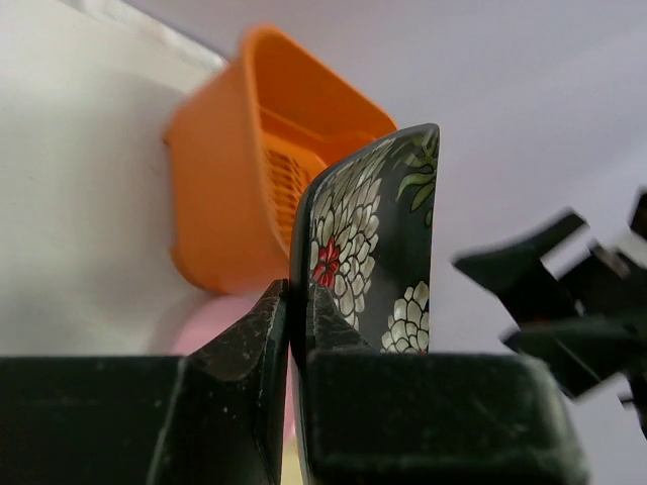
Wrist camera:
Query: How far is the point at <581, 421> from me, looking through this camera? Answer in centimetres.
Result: It's about 73.3 centimetres away.
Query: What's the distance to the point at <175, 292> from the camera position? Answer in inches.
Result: 17.1 inches, roughly.
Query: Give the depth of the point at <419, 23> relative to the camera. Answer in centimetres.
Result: It's about 60.2 centimetres away.
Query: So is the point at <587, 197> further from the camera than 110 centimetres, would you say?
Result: No
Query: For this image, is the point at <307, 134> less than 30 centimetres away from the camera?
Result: No
